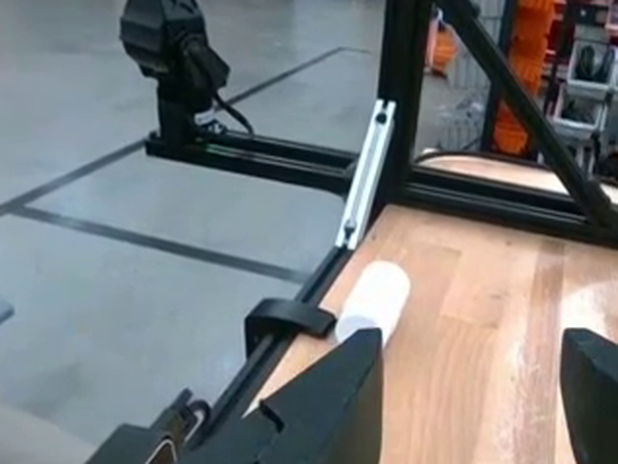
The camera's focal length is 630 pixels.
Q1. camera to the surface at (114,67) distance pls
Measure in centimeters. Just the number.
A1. 420

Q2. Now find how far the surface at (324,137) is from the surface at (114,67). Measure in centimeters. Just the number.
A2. 175

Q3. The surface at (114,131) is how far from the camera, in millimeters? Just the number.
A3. 3223

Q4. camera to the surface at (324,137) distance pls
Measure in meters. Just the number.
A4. 3.16

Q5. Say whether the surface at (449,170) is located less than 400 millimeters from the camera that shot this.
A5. no

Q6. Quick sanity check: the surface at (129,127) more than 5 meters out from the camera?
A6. no

